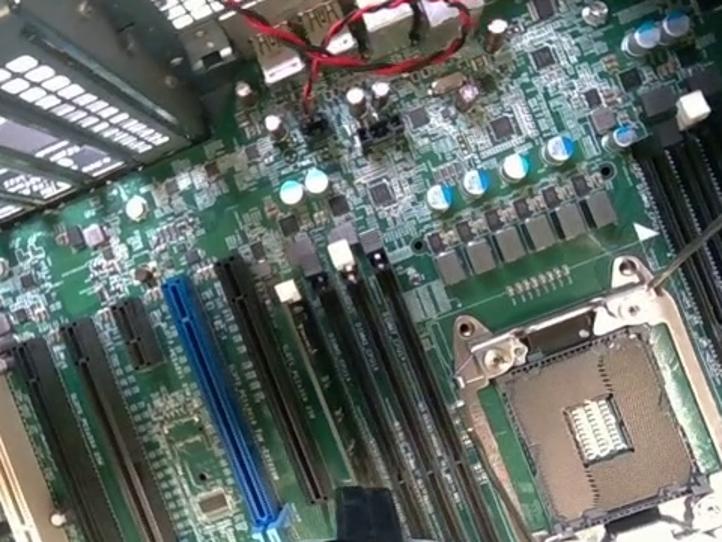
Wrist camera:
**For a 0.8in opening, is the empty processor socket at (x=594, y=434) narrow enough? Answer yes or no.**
no

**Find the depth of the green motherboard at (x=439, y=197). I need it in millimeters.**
195mm

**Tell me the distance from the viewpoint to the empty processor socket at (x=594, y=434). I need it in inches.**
7.8in

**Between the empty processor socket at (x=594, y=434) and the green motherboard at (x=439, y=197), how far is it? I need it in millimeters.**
96mm

